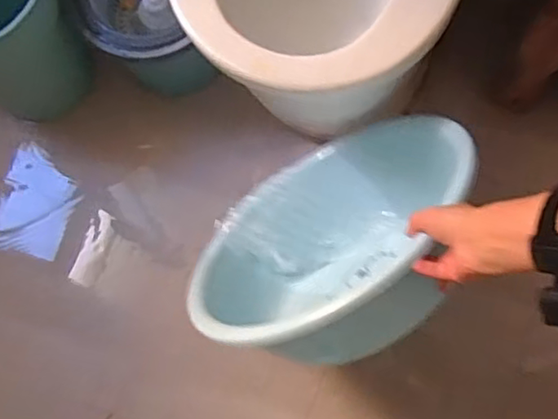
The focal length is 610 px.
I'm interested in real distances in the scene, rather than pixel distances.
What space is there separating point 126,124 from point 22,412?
0.527 m

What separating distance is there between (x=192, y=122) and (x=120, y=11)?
217 millimetres

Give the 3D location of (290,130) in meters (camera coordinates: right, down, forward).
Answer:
(0.024, -0.140, 1.125)

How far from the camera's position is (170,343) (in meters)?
1.037

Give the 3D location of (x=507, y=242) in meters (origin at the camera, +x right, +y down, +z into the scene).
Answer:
(0.178, 0.026, 0.460)

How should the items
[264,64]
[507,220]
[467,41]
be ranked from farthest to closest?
[467,41], [264,64], [507,220]

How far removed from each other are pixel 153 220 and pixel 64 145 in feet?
0.671

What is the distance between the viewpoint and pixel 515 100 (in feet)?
3.321

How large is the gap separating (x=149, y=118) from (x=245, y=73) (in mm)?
493

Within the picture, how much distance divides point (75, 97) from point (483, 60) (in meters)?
0.721

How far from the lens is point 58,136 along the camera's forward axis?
1.150 m

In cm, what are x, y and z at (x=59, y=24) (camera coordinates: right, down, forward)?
(-36.6, -30.7, 110.5)

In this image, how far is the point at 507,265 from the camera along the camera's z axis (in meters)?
0.473

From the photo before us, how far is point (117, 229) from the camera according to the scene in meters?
1.119

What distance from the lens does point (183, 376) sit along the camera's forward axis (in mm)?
1020

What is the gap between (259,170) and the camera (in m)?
1.128

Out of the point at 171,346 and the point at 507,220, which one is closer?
the point at 507,220

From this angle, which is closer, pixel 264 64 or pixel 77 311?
pixel 264 64

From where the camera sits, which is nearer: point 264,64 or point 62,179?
point 264,64

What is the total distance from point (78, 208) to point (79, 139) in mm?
134

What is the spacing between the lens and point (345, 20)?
99.7 centimetres

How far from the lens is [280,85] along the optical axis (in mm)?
721

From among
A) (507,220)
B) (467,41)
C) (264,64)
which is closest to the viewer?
(507,220)
